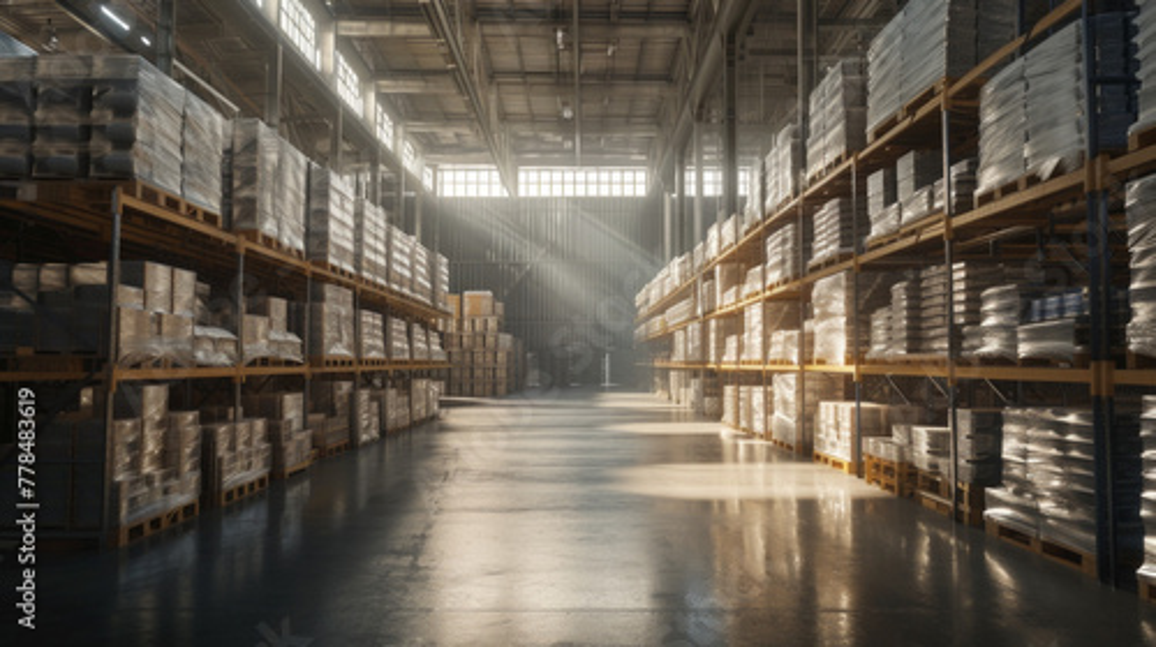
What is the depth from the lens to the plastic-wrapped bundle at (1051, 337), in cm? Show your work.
Edge pixels: (1017, 338), (1086, 338)
Actual size parallel to the image plane ≈ 41.2 cm
Size in the image = 1086 - 1017 = 69 px
Focal length ≈ 740 px
Depth = focal length · actual size / size in the image = 740 · 41.2 / 69 = 441.9 cm
